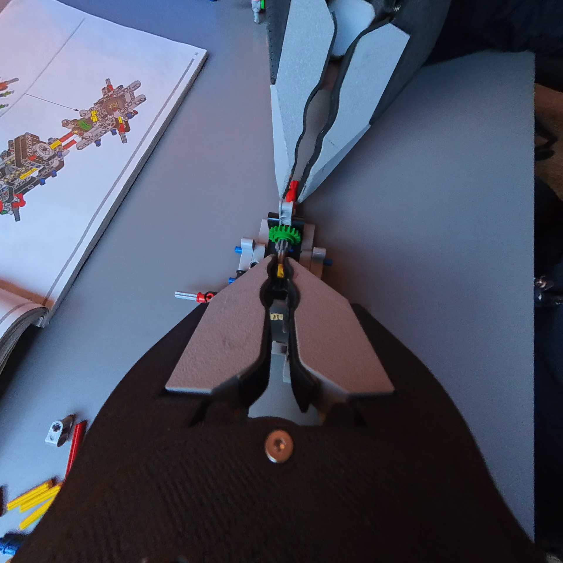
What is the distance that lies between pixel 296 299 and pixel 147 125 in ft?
0.690

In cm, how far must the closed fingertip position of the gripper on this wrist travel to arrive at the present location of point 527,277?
19.0

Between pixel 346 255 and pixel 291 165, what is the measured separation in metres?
0.076

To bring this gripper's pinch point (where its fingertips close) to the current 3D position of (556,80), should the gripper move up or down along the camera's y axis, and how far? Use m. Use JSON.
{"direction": "up", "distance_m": 0.497}

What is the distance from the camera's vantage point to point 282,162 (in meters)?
0.155

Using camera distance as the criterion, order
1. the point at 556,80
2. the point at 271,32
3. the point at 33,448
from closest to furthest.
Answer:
the point at 271,32 < the point at 33,448 < the point at 556,80

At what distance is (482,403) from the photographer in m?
0.159

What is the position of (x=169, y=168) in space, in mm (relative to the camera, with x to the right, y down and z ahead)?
(-92, -94, 196)

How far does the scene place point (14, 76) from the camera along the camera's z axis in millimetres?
208

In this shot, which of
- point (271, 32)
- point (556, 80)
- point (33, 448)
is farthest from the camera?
point (556, 80)

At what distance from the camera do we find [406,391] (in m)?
0.064

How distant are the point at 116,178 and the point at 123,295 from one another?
9.4 cm

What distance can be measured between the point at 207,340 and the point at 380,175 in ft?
0.637

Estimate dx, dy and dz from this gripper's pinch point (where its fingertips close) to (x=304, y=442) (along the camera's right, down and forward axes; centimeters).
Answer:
(0.5, 4.9, -10.2)

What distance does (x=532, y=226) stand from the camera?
0.190 metres

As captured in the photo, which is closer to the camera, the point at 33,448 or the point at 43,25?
the point at 33,448

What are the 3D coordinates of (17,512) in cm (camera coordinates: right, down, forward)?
(-15.5, 13.5, 13.9)

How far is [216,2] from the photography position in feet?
0.791

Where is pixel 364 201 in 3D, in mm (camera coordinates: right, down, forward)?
(68, -65, 192)

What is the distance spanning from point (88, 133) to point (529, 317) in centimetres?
37.4

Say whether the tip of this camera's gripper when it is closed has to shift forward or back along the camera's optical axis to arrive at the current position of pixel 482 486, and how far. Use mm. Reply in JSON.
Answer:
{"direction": "back", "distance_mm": 105}

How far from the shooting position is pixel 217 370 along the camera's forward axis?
0.228 feet

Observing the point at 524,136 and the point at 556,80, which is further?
the point at 556,80

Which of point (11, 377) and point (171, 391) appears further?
point (11, 377)

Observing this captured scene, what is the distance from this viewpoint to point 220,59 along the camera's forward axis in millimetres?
224

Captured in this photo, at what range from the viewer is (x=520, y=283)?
17.9 centimetres

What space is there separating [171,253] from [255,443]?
0.160 meters
